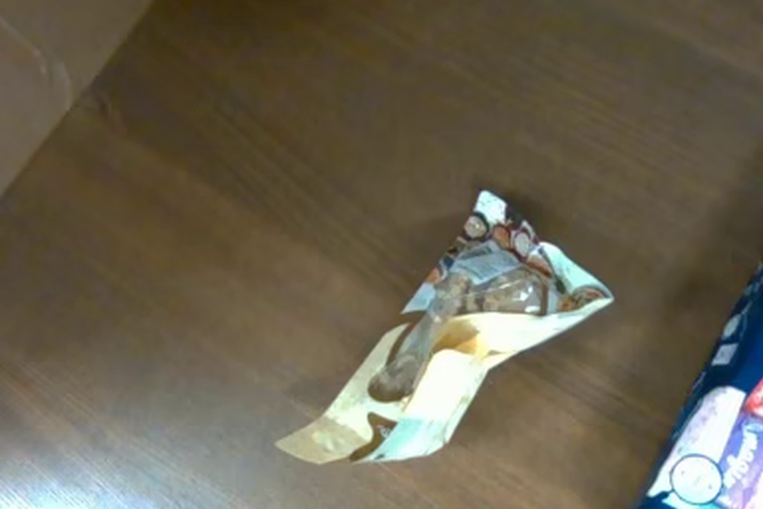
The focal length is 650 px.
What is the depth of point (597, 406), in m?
0.423
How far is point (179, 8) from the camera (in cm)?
53.1
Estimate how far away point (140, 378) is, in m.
0.464
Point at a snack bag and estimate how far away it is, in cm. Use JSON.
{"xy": [505, 295], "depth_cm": 38.0}
